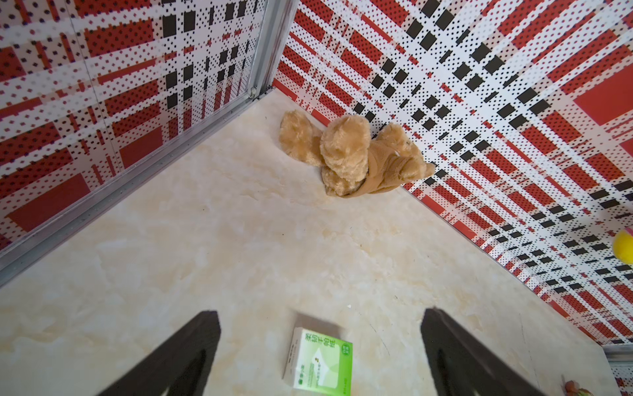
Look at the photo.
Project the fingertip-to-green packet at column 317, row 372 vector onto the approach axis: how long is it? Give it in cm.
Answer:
7.5
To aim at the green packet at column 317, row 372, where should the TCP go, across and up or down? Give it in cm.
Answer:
0.2 to the left / 19.0 down
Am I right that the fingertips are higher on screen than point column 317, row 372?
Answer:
yes
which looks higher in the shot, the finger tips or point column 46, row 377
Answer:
the finger tips
